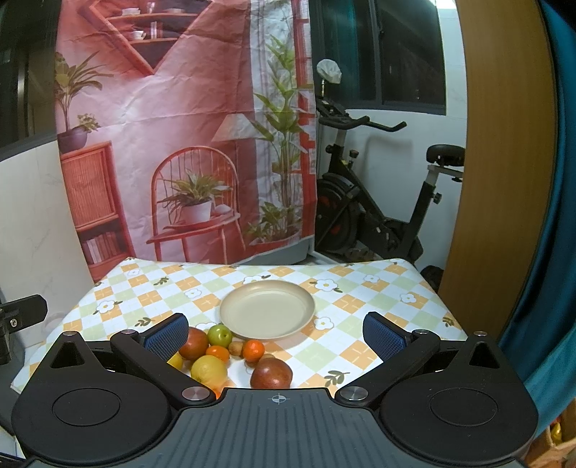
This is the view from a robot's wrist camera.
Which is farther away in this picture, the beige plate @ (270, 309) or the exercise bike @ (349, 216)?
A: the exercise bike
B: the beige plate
A
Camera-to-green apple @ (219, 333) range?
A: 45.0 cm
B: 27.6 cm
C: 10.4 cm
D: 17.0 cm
A
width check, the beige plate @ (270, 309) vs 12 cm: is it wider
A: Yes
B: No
A
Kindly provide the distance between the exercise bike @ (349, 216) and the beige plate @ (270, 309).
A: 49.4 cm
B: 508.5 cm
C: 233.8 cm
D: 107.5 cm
D
